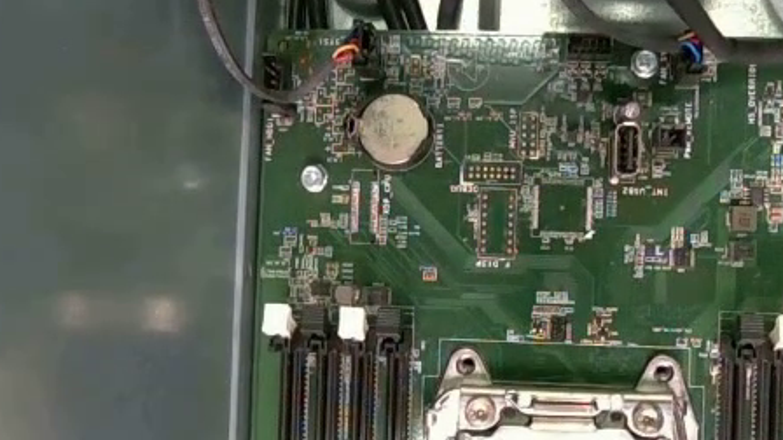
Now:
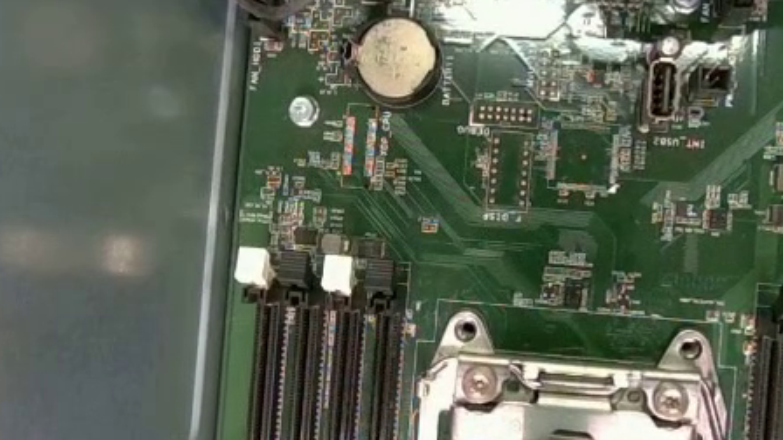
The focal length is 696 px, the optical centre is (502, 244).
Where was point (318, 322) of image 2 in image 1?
[336, 364]
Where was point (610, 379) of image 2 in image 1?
[594, 403]
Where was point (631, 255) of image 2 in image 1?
[608, 292]
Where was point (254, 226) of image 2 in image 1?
[275, 281]
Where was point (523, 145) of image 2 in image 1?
[508, 200]
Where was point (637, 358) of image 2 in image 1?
[617, 383]
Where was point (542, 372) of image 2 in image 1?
[534, 399]
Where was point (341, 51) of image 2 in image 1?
[345, 125]
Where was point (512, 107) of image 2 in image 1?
[498, 166]
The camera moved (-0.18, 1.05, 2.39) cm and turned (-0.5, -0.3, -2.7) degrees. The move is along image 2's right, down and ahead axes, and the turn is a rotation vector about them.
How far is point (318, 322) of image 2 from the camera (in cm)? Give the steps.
Match in image 1: (336, 364)
Lens distortion: small
Without the rotation = (336, 364) rotated by (0.5, 0.3, 2.7) degrees = (335, 350)
Disparity in y = 350 - 322 = 28 px
Pixels from centre = 350 - 244 = 106 px
Depth = (focal length * move down - pixels from centre * move ahead) / disparity = (696 * 1.05 - 106 * 2.39) / 28 = (730.8 - 253.34) / 28 = 477.46 / 28 = 17.1 cm
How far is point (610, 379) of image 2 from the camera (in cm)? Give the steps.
Match in image 1: (594, 403)
Lens distortion: small
Without the rotation = (594, 403) rotated by (0.5, 0.3, 2.7) degrees = (590, 401)
Disparity in y = 401 - 379 = 22 px
Pixels from centre = 401 - 244 = 157 px
Depth = (focal length * move down - pixels from centre * move ahead) / disparity = (696 * 1.05 - 157 * 2.39) / 22 = (730.8 - 375.23) / 22 = 355.57 / 22 = 16.2 cm
